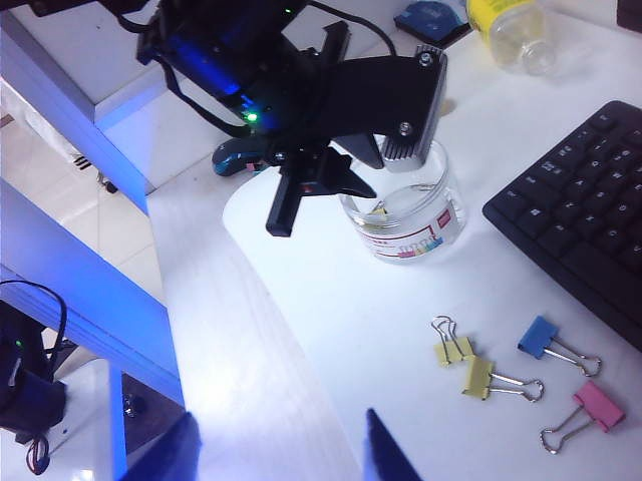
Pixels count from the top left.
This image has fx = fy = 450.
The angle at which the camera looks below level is 43°.
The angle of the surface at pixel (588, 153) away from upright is 85°.
